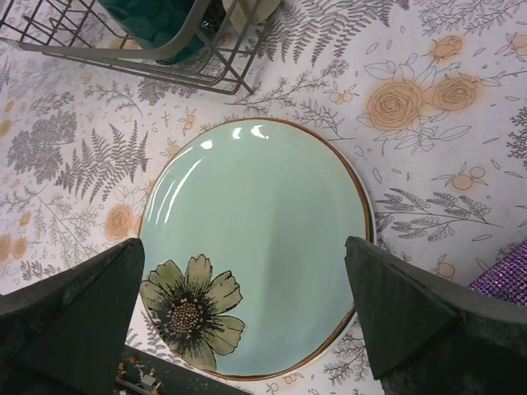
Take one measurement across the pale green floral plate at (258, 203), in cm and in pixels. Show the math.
Physical size ≈ 19.3 cm
Opposite edges: (217, 374), (285, 123)
Size in pixels = √((285 − 217)² + (374 − 123)²) = 260 px
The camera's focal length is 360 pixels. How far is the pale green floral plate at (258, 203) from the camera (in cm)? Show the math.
Depth = focal length × physical size / size in pixels = 360 × 19.3 / 260 = 26.7 cm
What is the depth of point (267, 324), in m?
0.259
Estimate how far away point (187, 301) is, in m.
0.294
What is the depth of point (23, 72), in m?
0.573
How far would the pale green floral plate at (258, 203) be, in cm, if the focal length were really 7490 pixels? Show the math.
Depth = focal length × physical size / size in pixels = 7490 × 19.3 / 260 = 556.0 cm
